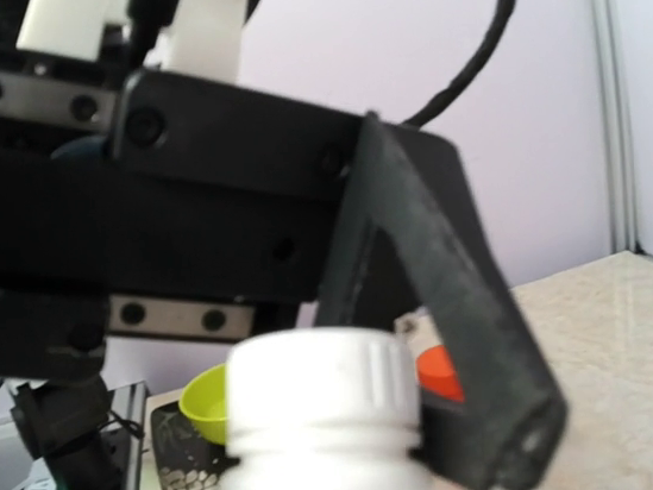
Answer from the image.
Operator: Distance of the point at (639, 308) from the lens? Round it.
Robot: 68 centimetres
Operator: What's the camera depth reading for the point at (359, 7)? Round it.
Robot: 72 centimetres
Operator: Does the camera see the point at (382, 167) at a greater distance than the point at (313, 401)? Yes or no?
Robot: yes
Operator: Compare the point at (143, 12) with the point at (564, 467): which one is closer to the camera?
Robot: the point at (143, 12)
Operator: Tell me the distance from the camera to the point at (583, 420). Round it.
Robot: 52 centimetres
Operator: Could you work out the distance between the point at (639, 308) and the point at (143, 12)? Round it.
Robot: 71 centimetres
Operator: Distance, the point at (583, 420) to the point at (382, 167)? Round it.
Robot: 50 centimetres
